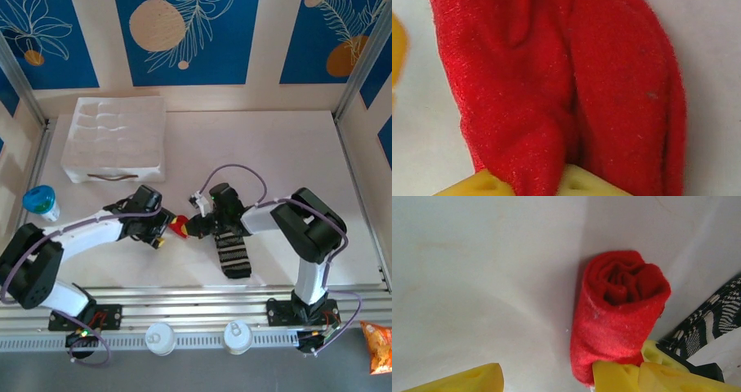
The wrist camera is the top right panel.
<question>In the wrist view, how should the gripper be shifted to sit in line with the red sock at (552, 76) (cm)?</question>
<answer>0.3 cm to the right and 3.1 cm up.</answer>
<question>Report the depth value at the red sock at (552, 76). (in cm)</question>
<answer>I'd say 8.4 cm.</answer>
